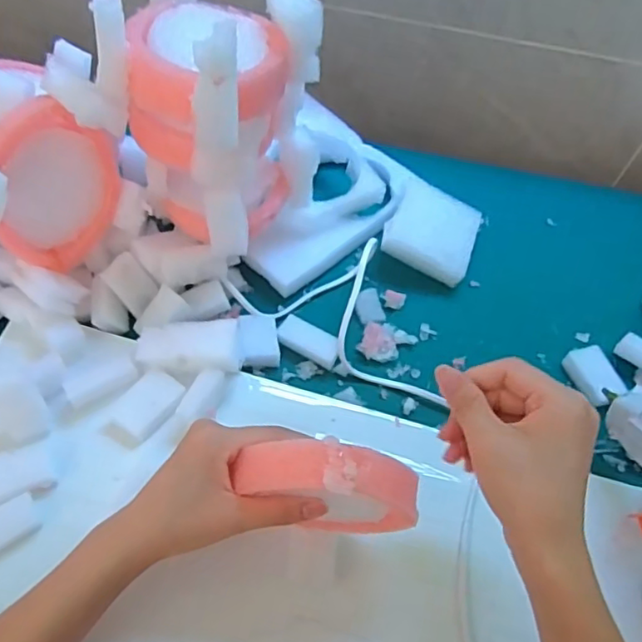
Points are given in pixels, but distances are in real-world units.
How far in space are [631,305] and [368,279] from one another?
22.7 cm

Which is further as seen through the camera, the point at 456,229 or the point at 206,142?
the point at 456,229

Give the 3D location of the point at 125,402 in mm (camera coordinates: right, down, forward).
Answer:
(-139, 60, 401)

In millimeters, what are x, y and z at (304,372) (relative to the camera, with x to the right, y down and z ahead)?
(-14, 44, 455)

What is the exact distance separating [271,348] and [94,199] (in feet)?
0.55

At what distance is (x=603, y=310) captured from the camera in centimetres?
52.3

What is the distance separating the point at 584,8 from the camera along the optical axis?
622 mm

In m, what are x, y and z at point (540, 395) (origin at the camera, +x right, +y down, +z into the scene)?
(0.107, 0.040, 0.299)

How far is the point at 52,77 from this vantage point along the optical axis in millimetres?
381

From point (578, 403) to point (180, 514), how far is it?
20.8 centimetres

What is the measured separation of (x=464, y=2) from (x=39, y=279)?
1.588 feet

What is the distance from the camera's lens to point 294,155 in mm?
468

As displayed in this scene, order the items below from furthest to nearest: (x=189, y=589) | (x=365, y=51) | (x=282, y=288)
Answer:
(x=365, y=51), (x=282, y=288), (x=189, y=589)

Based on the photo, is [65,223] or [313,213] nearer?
[65,223]

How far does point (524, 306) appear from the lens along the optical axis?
518 millimetres

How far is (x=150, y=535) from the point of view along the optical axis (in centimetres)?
29.1

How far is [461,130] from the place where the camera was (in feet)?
2.39

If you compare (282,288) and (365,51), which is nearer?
(282,288)

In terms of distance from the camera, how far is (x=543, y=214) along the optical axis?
58.8 cm

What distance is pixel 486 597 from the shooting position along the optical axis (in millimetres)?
361

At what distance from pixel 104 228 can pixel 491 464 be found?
32.3cm

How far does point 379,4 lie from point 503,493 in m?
0.53

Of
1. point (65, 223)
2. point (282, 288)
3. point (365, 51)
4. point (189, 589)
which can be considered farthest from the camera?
point (365, 51)
